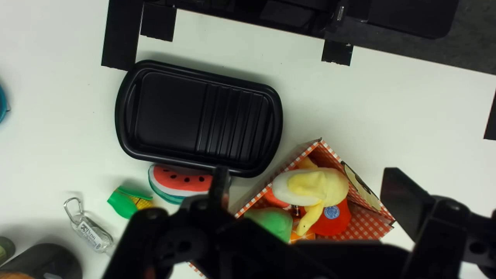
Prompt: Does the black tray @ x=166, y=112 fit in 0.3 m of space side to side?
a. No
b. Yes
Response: b.

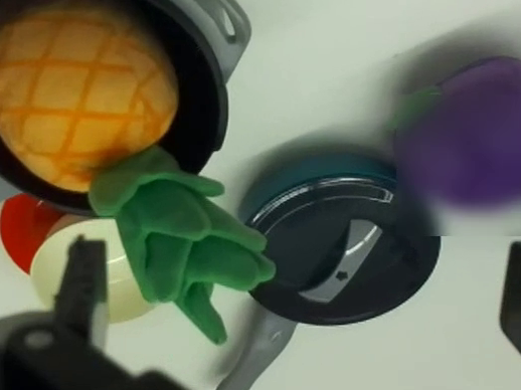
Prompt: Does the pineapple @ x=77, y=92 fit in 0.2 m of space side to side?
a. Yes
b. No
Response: a.

